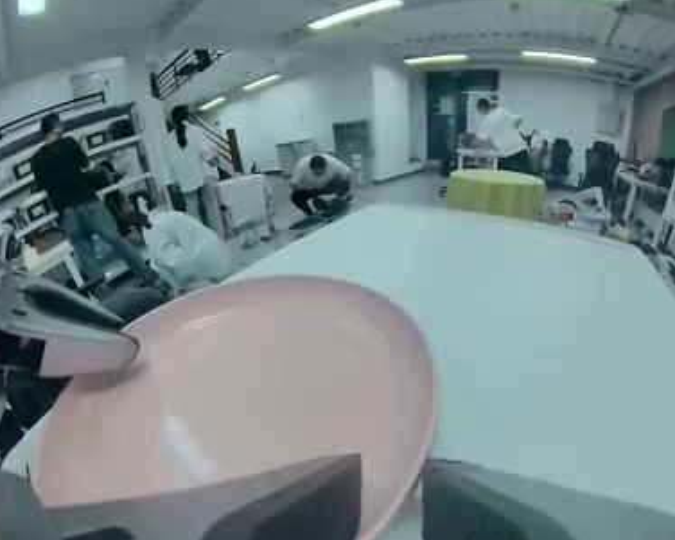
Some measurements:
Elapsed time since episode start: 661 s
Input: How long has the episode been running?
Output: It has been running for 661 s.
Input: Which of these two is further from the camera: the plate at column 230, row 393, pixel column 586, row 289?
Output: pixel column 586, row 289
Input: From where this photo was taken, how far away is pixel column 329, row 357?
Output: ~19 cm
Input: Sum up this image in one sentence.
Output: A gripper camera looks over a pink plate on a white table, with several people busy in a workshop-like room behind it.
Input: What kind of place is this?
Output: Indoor workshop or lab space
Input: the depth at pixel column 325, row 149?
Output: ~610 cm
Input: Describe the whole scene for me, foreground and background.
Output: In front, a pink plate sits at a white table, with dark gripper fingers at the bottom edge and another gripper-like part touching the plate's left side. Behind it is a bright room with shelves on the left, a staircase, a round table with a yellow-green cover and some office chairs. Several people are around the room, some standing and some crouching.
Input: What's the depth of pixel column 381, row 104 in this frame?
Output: ~538 cm
